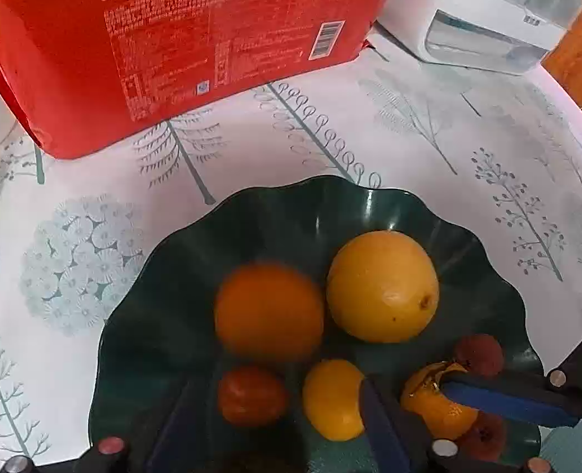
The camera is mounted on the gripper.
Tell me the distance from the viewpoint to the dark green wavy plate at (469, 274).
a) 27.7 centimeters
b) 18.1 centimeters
b) 18.1 centimeters
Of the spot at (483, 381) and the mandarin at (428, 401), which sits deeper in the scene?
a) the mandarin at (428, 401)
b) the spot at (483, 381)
a) the mandarin at (428, 401)
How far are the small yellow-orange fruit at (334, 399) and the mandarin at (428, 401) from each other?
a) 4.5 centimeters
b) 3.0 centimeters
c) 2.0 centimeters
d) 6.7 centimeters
a) 4.5 centimeters
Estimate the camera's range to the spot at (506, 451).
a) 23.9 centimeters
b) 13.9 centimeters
b) 13.9 centimeters
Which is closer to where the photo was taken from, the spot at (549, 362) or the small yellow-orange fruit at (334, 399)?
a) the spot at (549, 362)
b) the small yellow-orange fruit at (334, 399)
b) the small yellow-orange fruit at (334, 399)
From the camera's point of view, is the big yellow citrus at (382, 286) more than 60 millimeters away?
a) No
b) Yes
b) Yes
